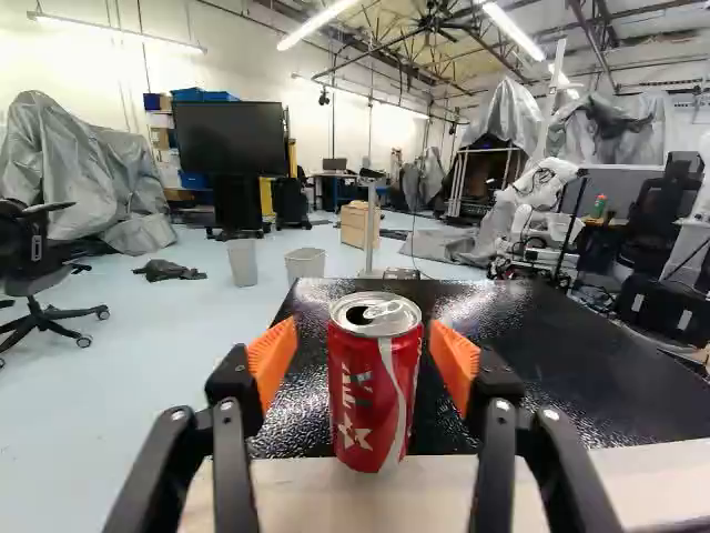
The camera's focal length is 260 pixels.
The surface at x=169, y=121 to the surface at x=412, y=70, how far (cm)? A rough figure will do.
606 centimeters
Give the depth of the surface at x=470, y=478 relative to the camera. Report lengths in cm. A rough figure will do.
17 centimeters
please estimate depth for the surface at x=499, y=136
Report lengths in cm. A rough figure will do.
425 centimeters
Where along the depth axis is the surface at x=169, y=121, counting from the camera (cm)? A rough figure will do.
375 centimeters
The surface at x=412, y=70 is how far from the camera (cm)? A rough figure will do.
693 centimeters
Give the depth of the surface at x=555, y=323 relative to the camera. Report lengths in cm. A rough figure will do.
36 centimeters
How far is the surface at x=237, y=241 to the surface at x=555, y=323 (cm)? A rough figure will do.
259 centimeters
